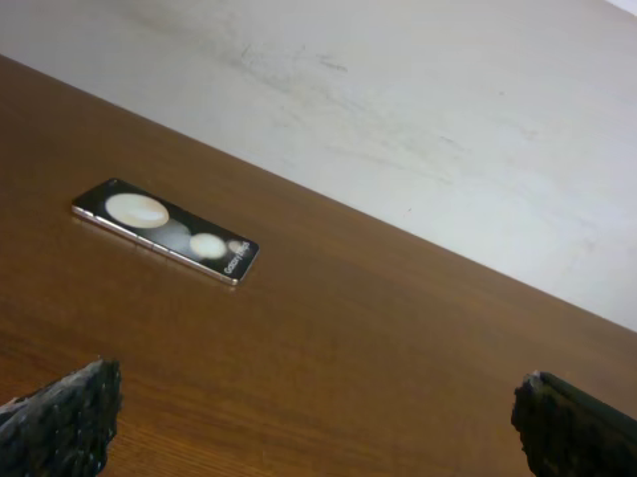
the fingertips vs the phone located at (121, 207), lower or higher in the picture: Lower.
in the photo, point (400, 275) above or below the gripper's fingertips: Above.
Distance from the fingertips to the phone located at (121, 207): 366 mm.
